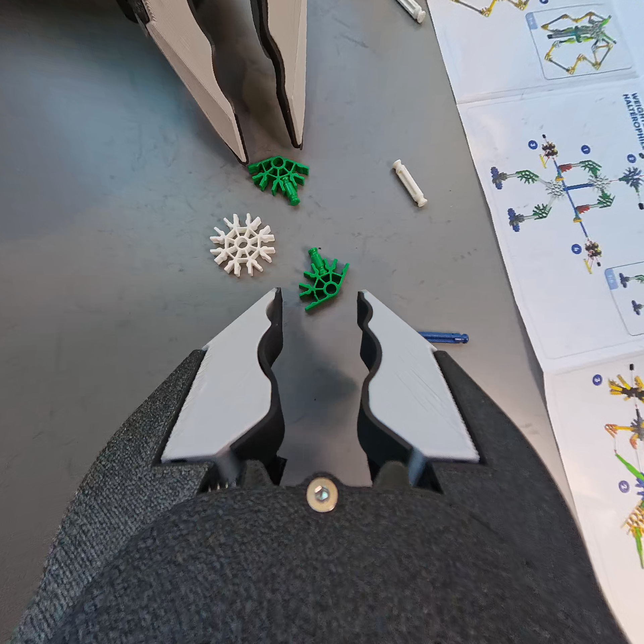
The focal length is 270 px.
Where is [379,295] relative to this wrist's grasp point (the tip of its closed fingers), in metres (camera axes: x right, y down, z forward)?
(0.036, -0.002, 0.015)

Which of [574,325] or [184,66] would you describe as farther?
[574,325]

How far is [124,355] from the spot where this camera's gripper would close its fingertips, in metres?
0.118

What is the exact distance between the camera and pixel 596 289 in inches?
6.89

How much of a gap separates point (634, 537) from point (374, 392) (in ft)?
0.684

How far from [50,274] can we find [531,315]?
29.2 cm

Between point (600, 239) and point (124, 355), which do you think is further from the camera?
point (600, 239)

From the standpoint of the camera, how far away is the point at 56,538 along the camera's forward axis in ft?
0.451

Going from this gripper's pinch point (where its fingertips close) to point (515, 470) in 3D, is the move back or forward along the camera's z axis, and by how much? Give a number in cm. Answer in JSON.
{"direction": "back", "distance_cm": 9.3}

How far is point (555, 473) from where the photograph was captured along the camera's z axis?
158 millimetres

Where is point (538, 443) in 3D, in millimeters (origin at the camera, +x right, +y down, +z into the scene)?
(128, 72, 160)

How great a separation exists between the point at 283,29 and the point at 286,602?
0.684 feet

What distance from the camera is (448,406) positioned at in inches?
2.93

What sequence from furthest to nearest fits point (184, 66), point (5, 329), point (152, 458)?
point (5, 329) > point (184, 66) > point (152, 458)

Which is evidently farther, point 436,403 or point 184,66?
point 184,66

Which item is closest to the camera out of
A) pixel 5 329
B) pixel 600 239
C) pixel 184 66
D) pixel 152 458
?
pixel 152 458

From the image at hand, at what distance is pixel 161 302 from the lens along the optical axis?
0.522ft

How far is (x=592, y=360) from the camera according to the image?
0.551 feet

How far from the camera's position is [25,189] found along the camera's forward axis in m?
0.163

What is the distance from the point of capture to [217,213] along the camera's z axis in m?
0.169

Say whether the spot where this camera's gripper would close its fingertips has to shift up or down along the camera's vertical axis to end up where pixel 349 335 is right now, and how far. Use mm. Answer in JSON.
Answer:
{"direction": "down", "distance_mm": 23}

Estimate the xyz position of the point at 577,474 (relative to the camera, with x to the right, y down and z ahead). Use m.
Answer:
(0.150, 0.089, 0.159)

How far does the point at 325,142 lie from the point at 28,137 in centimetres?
18.5

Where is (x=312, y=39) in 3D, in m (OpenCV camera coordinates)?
(-0.006, -0.198, 0.189)

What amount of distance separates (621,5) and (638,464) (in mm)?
326

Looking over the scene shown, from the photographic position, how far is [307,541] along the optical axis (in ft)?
0.150

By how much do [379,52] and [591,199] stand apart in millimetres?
178
